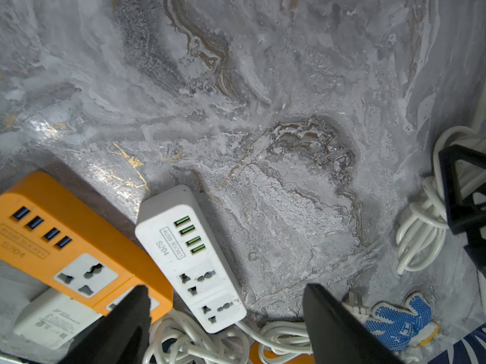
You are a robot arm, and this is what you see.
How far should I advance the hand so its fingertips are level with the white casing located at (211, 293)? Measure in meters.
Approx. 0.080m
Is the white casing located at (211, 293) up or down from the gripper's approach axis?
Down
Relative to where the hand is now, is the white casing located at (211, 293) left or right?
Left
